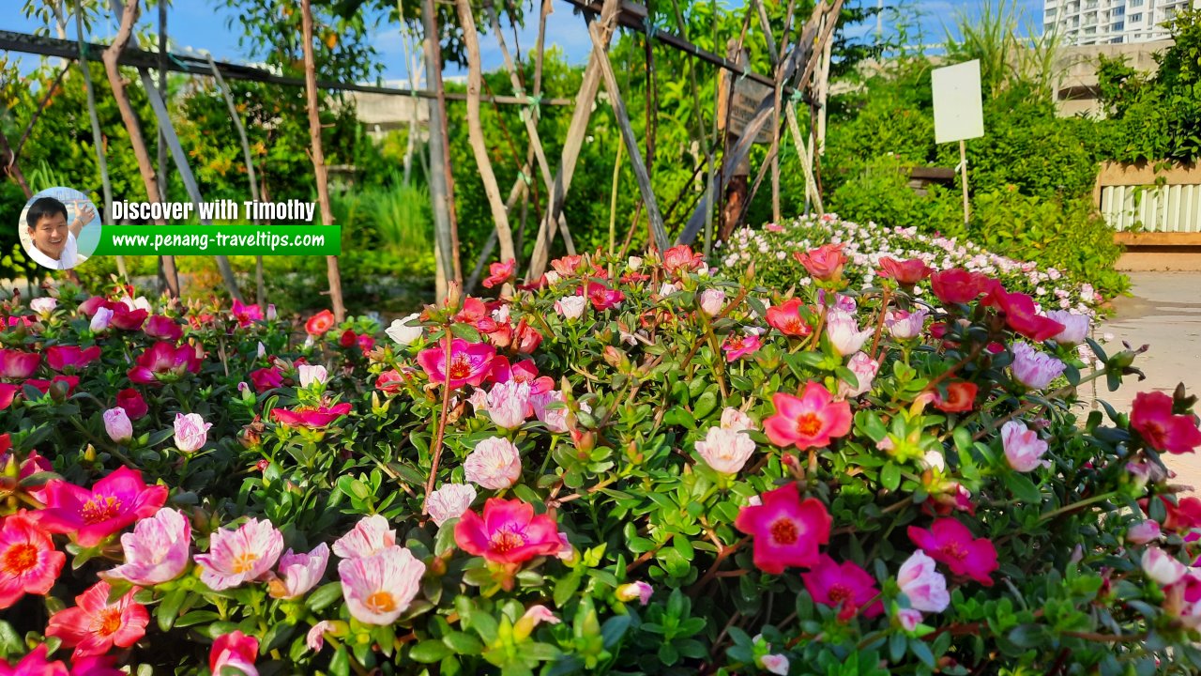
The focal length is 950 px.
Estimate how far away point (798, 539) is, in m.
0.335
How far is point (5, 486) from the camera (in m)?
0.351
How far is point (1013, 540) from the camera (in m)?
0.362
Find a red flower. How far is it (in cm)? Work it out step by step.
Pixel: (98, 505)
Opposite edges: (38, 518), (166, 492)
Apparent size = sqrt((166 - 38)^2 + (518 - 492)^2) = 131 px
Actual size: about 4.8 cm
Distance = focal length * actual size / apparent size = 950 * 4.8 / 131 = 34.8 cm
